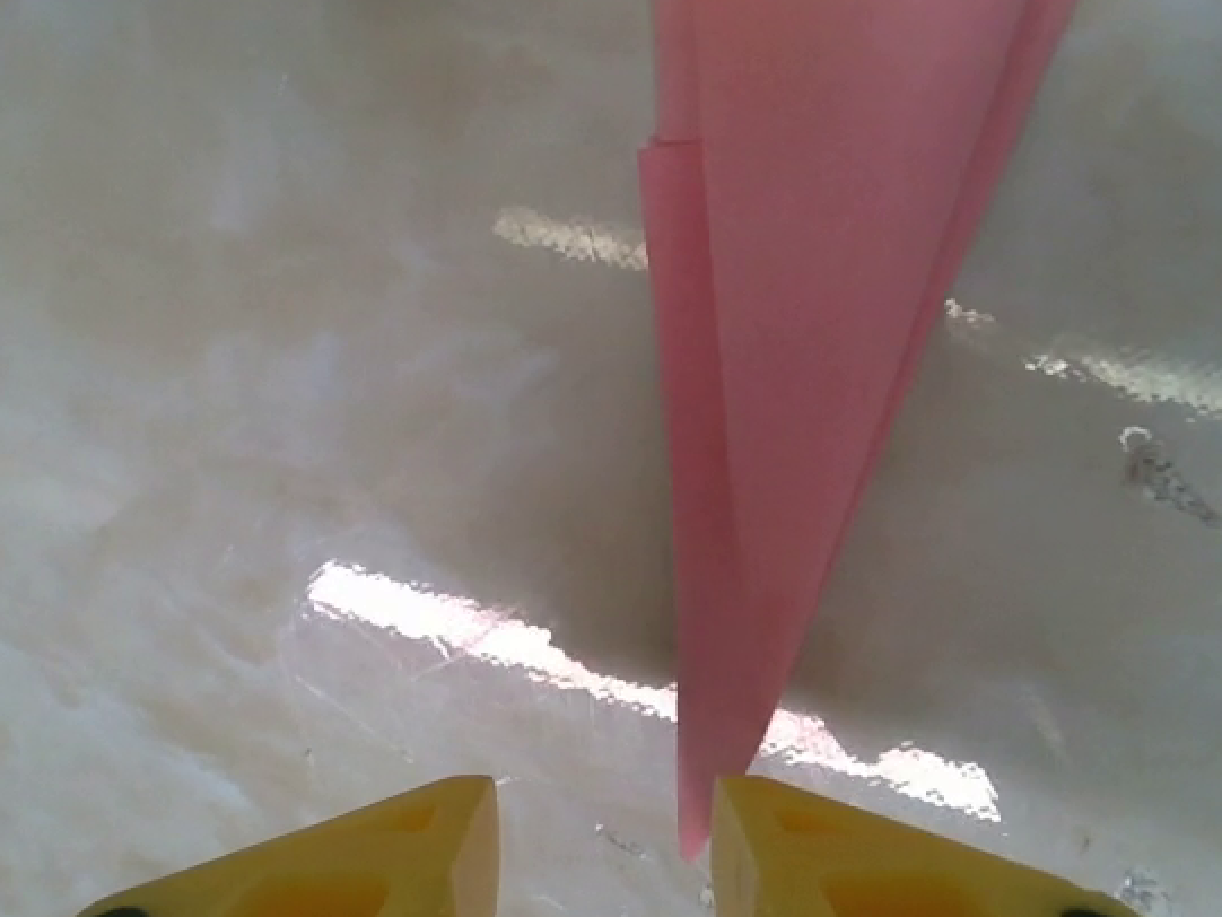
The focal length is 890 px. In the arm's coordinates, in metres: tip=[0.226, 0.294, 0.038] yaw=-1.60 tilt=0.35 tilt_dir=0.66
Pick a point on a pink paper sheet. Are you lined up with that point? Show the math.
Pink paper sheet: at (850, 75)
Where the gripper would land: (653, 702)
Gap right in the picture ≈ 0.022 m
Gap up in the picture ≈ 0.078 m
Picture right, in the arm's axes = (cos(yaw), sin(yaw)) = (cos(-1.60), sin(-1.60)) = (-0.029, -1.000)
Picture up, in the arm's axes = (-sin(yaw), cos(yaw)) = (1.000, -0.029)
Move = gap right × picture right + gap up × picture up = 0.022 × (-0.029, -1.000) + 0.078 × (1.000, -0.029) = (0.077, -0.024) m
New position = tip + move = (0.226, 0.294) + (0.077, -0.024) = (0.303, 0.270) m
Length of the move = √(0.077² + (-0.024)²) = 0.081 m
Lined up (within 0.02 m)? 0.081 ≥ 0.02, so no
